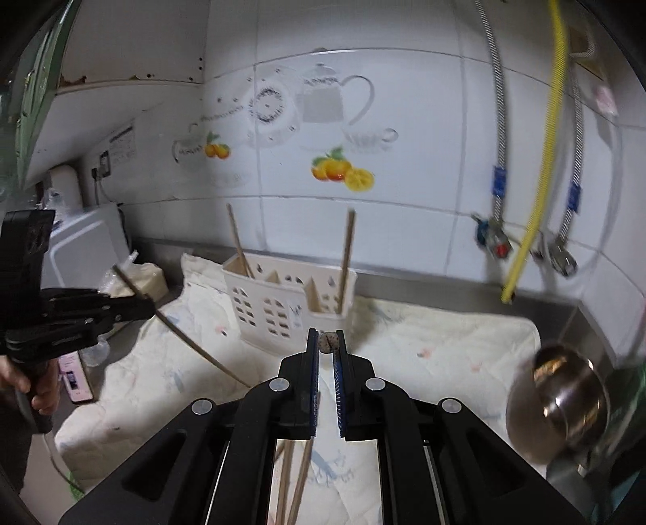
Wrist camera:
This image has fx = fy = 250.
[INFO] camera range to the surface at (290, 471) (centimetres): 22
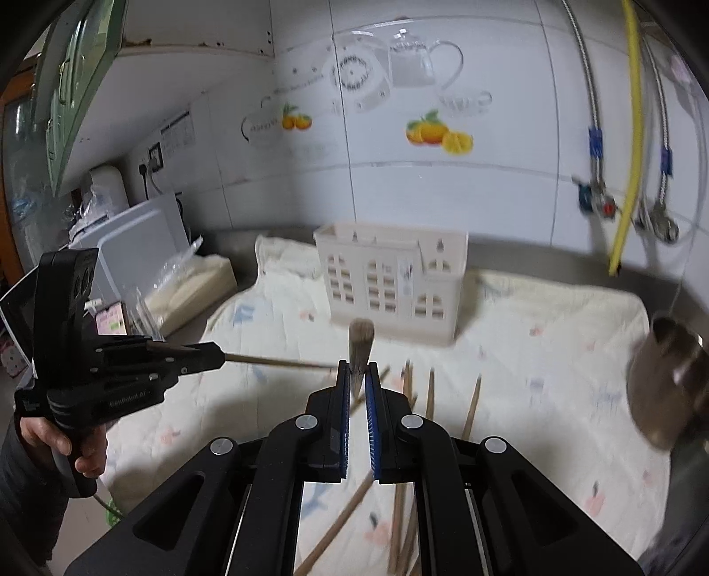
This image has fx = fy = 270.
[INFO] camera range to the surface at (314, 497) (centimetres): 20
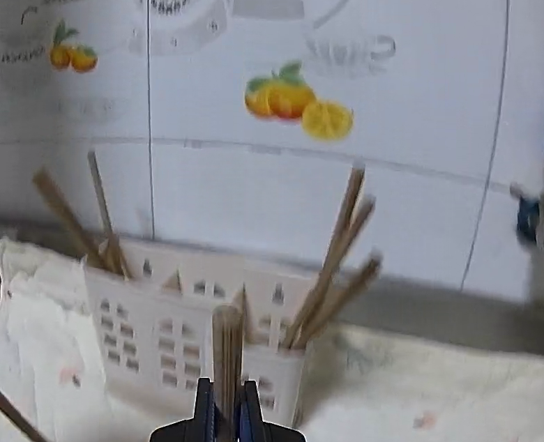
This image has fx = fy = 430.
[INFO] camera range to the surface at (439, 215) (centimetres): 39
